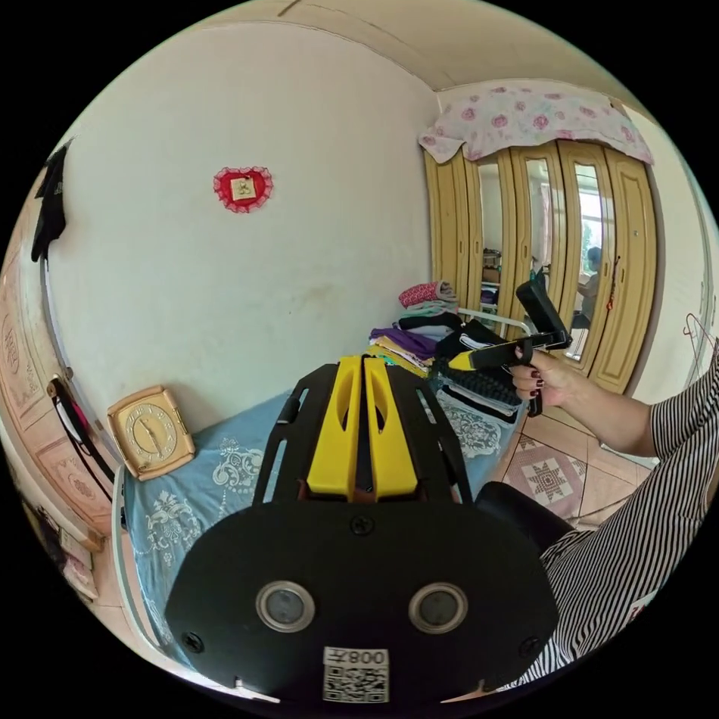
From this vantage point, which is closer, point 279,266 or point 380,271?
point 279,266

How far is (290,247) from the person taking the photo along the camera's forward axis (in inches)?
36.07

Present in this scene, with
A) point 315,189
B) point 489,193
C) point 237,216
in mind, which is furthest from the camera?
point 489,193

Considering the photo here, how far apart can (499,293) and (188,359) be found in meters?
1.945

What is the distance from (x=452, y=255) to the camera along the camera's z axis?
147.7 centimetres

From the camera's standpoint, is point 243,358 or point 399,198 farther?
point 399,198

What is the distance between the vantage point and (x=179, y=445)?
67.3cm

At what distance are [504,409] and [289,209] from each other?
1.308m

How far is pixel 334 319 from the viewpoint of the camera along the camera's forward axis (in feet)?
3.968

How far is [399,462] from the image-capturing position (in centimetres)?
6.8

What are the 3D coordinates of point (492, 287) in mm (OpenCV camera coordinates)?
(1037, -564, 1426)

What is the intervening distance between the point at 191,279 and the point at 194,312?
0.136 meters

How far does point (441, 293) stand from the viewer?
1237 mm

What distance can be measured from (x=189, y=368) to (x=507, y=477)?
1.804 metres

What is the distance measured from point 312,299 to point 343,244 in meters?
0.368

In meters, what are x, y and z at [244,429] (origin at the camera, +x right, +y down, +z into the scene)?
(-0.527, 0.318, 0.864)

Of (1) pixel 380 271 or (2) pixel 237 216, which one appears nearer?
(2) pixel 237 216

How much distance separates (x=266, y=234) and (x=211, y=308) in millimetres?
411

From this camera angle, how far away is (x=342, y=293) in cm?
119.5

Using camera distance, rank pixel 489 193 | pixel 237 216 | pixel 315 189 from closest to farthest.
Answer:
pixel 237 216 → pixel 315 189 → pixel 489 193

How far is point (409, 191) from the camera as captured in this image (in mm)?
1300

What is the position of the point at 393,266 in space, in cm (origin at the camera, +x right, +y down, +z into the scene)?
(24.0, -65.1, 140.7)

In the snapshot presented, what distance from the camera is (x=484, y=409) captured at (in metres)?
0.802
